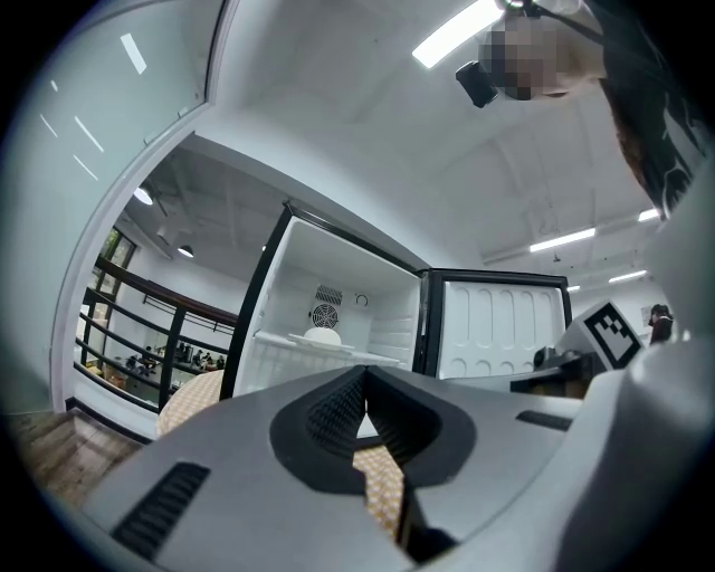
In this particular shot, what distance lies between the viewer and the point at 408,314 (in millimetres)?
446

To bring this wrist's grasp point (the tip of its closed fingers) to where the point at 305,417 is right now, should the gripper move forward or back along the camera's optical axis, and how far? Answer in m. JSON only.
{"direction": "back", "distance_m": 0.057}

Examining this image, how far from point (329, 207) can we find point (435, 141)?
186.5 centimetres

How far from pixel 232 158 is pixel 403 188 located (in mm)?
2023

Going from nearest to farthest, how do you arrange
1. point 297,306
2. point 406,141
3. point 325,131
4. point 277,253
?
point 277,253, point 297,306, point 325,131, point 406,141

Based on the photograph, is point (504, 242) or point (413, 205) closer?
point (413, 205)

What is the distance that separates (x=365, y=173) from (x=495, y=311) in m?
1.983

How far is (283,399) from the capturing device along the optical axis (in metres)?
0.063

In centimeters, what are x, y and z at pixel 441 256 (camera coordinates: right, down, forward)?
(123.1, -43.8, 238.5)

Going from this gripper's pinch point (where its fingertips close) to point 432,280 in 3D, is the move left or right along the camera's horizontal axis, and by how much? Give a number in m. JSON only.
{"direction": "right", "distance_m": 0.181}

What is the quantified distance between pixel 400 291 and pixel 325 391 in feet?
1.475

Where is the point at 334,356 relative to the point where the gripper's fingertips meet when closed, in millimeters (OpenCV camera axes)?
(-86, 166, 381)

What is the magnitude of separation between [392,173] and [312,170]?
4.023 ft

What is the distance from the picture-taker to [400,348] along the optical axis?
42.9 centimetres

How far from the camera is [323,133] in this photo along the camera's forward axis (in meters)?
1.515

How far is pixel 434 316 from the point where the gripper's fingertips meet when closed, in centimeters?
32.2

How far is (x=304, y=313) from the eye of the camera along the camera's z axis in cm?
47.1

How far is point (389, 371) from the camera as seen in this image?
0.096 m

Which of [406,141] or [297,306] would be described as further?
[406,141]

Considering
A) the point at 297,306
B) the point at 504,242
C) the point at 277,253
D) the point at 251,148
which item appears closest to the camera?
the point at 277,253

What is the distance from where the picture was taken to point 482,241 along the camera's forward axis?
10.631 ft

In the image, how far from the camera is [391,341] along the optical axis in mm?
463

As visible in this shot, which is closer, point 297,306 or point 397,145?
point 297,306

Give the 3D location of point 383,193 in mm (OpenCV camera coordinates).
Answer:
(282, -1098, 1867)

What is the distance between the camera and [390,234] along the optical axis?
1.752 metres

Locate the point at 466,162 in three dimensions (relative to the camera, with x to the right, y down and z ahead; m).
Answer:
(1.588, -1.841, 1.951)

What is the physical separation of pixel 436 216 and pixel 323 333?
9.263 ft
